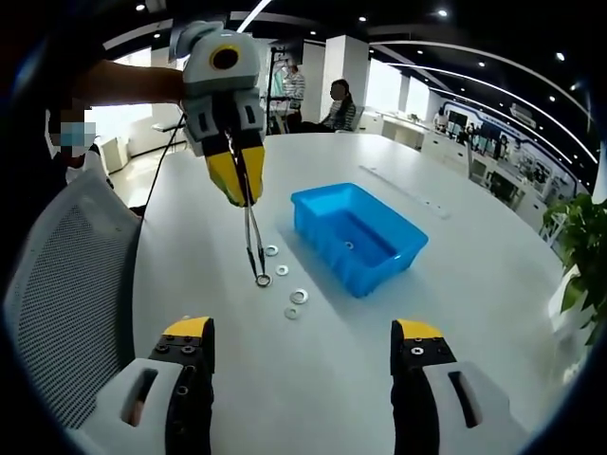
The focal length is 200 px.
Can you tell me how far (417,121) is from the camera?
4.07 m

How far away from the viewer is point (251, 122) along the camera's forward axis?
0.527ft

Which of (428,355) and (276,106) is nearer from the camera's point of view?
(428,355)

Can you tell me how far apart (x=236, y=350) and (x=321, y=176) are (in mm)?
411

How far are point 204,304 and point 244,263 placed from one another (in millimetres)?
74

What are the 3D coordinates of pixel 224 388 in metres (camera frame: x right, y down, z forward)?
(-0.070, 0.136, 0.124)

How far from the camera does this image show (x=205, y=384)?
78 millimetres

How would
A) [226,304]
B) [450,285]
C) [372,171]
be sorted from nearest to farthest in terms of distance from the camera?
1. [226,304]
2. [450,285]
3. [372,171]

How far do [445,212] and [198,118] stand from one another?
50.6 centimetres

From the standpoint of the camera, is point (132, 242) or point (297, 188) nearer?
point (132, 242)

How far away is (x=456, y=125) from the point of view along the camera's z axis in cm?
322.5

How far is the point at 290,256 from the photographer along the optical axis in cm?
26.1

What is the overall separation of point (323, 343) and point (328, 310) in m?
0.04

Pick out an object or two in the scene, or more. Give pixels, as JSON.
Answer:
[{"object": "mesh chair", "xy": [71, 285]}]

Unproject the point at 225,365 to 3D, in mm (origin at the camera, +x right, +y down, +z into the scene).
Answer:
(-72, 121, 142)

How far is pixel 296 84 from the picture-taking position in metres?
1.81

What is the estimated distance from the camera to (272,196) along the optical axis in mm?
380

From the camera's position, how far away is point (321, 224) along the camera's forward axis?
9.22 inches
